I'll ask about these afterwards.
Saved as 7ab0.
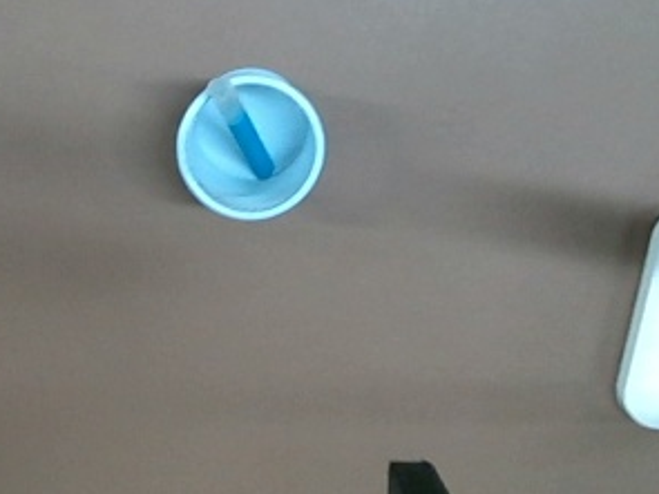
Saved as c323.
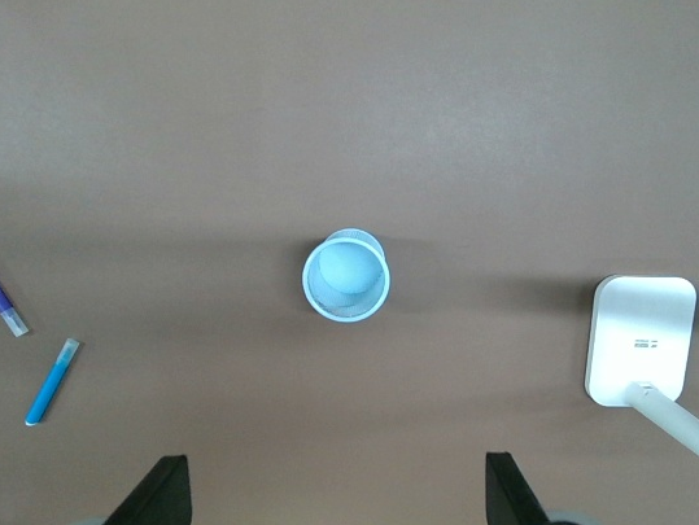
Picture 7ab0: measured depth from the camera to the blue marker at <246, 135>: 59cm.
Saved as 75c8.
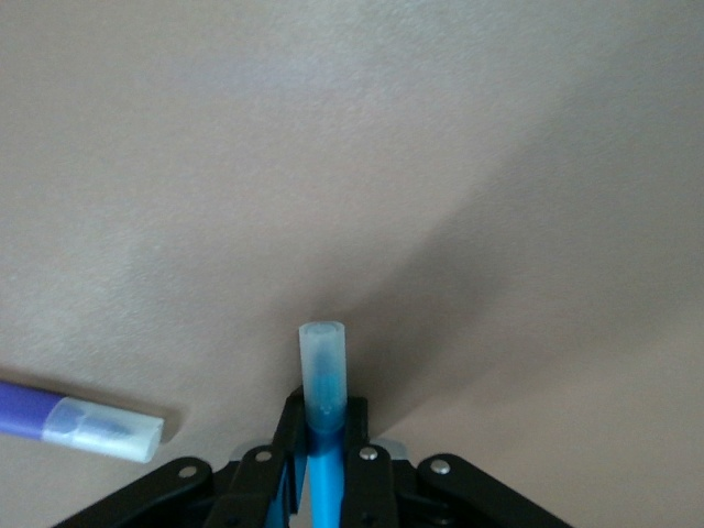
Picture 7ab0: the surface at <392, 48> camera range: 61cm.
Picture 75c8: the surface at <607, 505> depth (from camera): 17cm.
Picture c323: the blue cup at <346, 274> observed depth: 60cm.
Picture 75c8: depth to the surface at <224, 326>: 15cm.
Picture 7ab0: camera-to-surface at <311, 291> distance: 65cm.
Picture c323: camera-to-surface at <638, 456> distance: 63cm.
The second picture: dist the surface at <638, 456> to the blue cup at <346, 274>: 46cm.
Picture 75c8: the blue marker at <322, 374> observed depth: 14cm.
